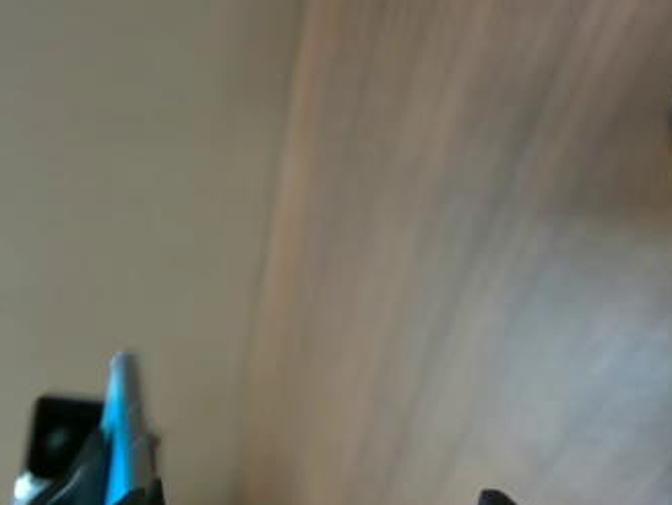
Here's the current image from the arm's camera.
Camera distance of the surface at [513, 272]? ~0.361 m
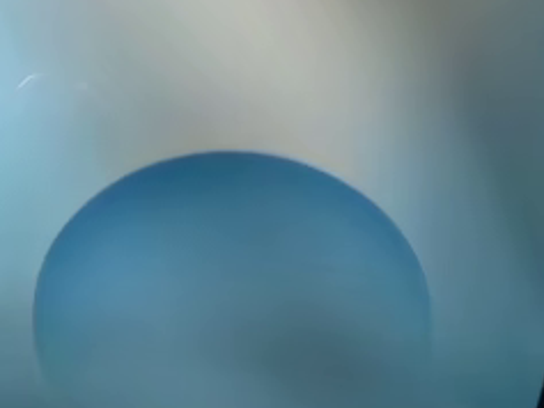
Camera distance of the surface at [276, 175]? ~0.068 m
